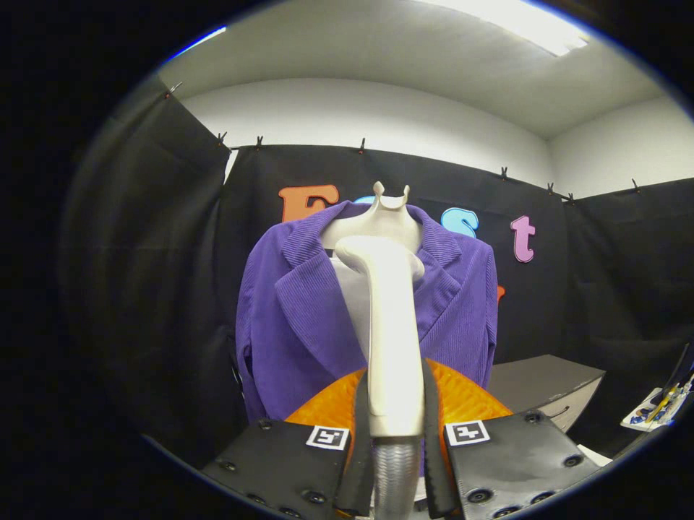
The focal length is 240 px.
I'm trying to figure out if the steamer located at 387,318 or the pale dummy located at 382,220 is closer to the camera. Which?
The steamer.
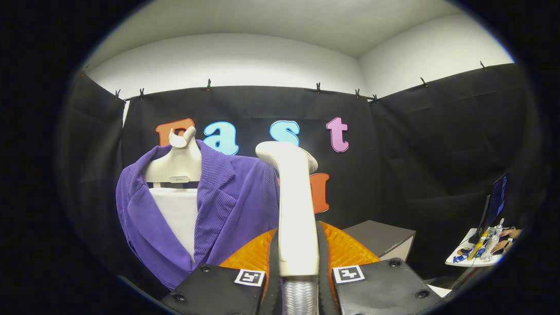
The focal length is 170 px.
I'm trying to figure out if the surface at 384,91 or the orange dome located at 347,249 is closer to the camera. Which?
The orange dome located at 347,249.
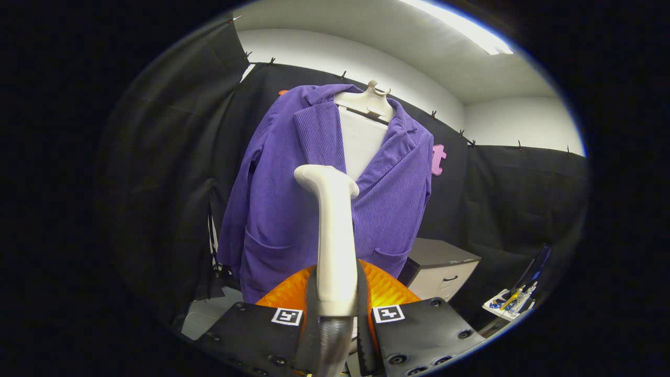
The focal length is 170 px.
I'm trying to figure out if the small cabinet located at 443,267 or the white panel located at 360,144 is closer to the camera. Which?
The white panel.
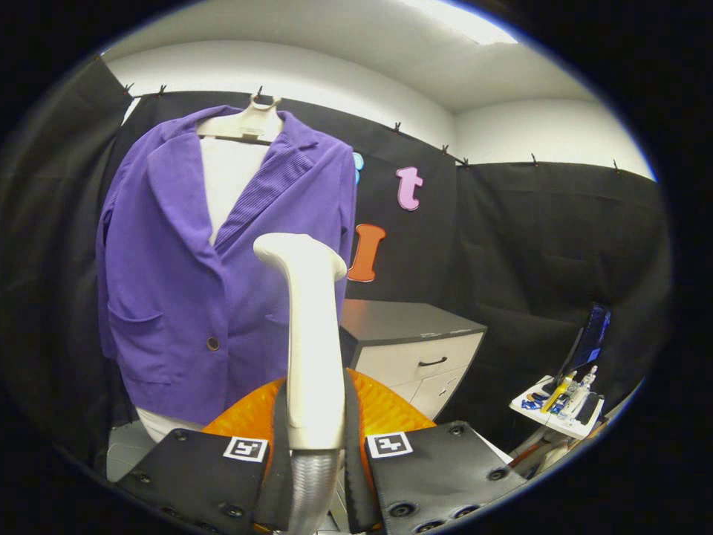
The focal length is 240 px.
I'm trying to figure out if the surface at 399,292 or the white steamer handle located at 312,349 is closer to the camera. Which?
The white steamer handle located at 312,349.
